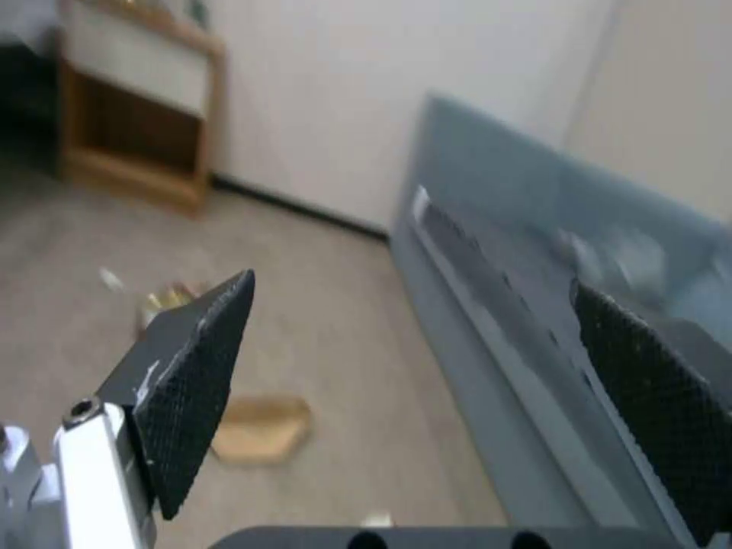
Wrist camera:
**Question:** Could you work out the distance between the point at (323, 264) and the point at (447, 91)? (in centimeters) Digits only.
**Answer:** 77.9

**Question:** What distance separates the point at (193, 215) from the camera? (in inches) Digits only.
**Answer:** 49.1

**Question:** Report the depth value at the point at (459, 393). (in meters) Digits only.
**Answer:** 1.003

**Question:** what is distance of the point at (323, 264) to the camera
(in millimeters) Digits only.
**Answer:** 1362

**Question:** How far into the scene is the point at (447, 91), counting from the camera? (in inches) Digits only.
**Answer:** 62.0

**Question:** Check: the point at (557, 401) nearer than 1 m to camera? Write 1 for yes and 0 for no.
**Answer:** 1

